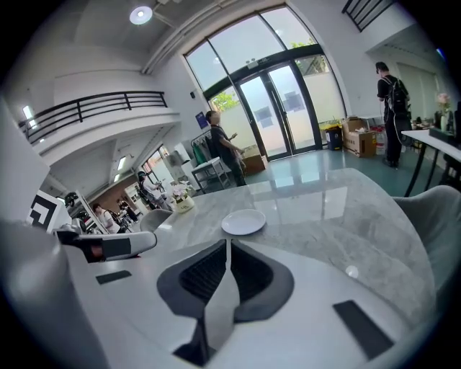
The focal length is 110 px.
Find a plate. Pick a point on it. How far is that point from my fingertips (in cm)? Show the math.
Where the fingertips would meet: pixel (224, 237), depth ≈ 10.7 cm
Plate: pixel (248, 220), depth ≈ 39.7 cm
Forward = object depth - fingertip depth = 39.7 - 10.7 = 29.0 cm
Right of the fingertips ≈ 7.5 cm
Down from the fingertips ≈ 7.7 cm
Distance = √(forward² + right² + down²) = √(29.0² + 7.5² + 7.7²) = 30.9 cm
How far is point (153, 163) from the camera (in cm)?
486.5
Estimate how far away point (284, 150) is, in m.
2.82
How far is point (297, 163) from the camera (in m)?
2.30
